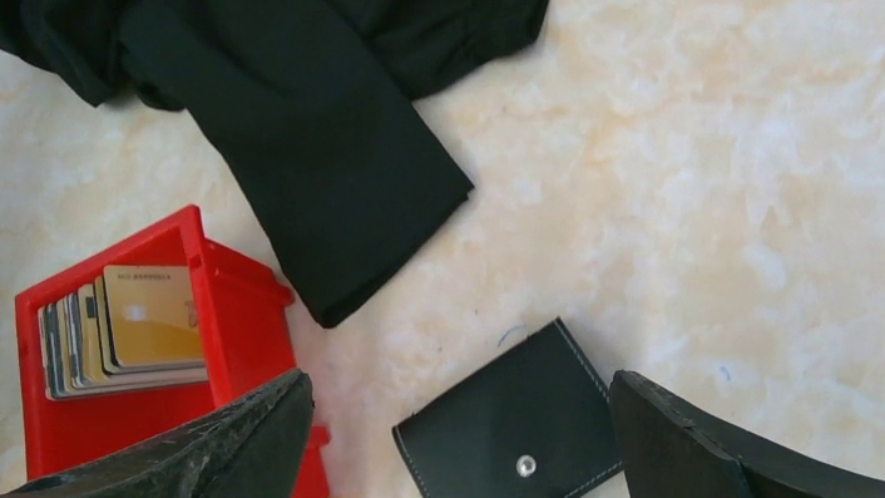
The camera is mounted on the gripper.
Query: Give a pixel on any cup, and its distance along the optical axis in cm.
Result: Cup not found.
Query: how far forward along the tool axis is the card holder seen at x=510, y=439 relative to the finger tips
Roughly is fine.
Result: 4 centimetres.
